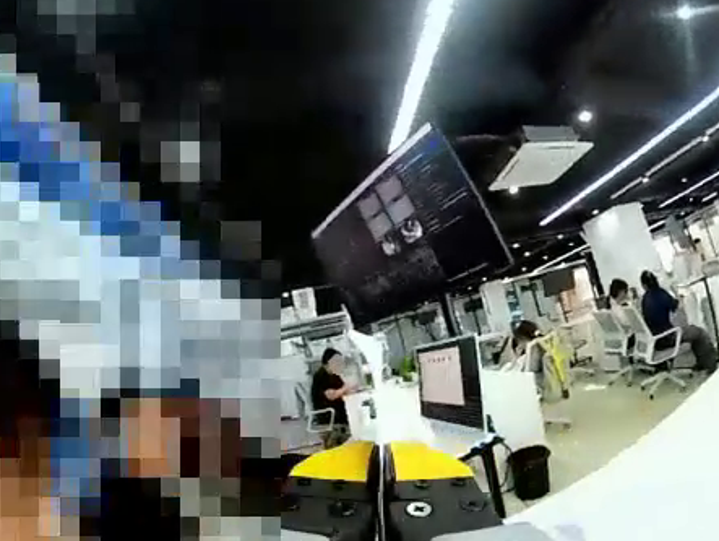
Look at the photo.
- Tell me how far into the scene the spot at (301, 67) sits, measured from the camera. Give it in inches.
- It's 75.2 inches away.
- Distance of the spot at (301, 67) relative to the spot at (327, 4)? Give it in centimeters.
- Somewhere around 49.2 centimeters.
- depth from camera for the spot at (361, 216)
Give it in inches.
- I'd estimate 36.9 inches.
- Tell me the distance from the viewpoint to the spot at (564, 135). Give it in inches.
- About 107.9 inches from the camera.
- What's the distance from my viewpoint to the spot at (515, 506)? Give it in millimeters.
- Close to 1489 millimeters.
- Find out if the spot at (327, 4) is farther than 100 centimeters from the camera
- Yep.
